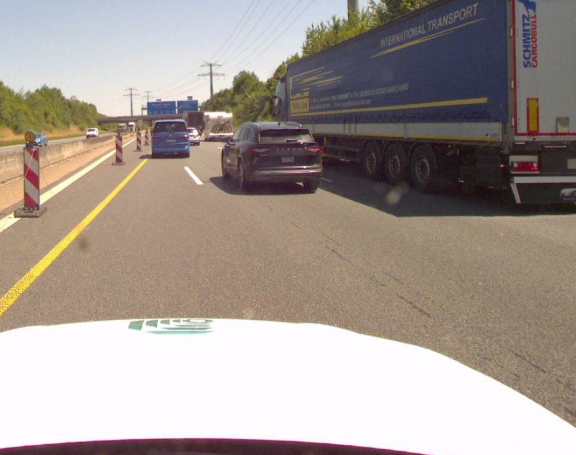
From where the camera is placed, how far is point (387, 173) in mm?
14032

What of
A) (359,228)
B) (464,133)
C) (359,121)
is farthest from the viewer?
(359,121)

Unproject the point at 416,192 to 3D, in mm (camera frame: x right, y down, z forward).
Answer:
(2687, -837, 12562)

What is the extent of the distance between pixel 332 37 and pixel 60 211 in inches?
2121

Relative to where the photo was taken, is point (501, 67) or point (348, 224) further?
point (501, 67)

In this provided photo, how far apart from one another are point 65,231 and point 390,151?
8.92 metres

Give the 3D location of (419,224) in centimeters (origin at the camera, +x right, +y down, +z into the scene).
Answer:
(185, -10, 865)

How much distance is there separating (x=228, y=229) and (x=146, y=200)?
354 centimetres

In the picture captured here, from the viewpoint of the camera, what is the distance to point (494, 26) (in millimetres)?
9474

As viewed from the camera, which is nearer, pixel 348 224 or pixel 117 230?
pixel 117 230

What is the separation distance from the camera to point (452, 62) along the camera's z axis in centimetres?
1073

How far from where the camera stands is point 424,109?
11878 millimetres

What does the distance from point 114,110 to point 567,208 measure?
50.8 ft

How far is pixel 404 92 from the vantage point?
1259 centimetres

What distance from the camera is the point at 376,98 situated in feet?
46.1

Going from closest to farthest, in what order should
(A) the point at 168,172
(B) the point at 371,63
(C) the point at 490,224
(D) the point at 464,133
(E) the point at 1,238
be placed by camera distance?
(E) the point at 1,238, (C) the point at 490,224, (D) the point at 464,133, (B) the point at 371,63, (A) the point at 168,172

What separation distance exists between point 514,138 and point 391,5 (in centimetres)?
3521

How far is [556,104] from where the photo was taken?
8.97 metres

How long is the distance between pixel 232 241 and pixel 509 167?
5162mm

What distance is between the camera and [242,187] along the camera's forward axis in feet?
39.9

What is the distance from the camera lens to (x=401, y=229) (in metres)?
8.16

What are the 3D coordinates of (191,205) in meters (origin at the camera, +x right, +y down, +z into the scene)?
(-1.87, -0.38, 10.02)

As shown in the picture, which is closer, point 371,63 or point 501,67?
point 501,67
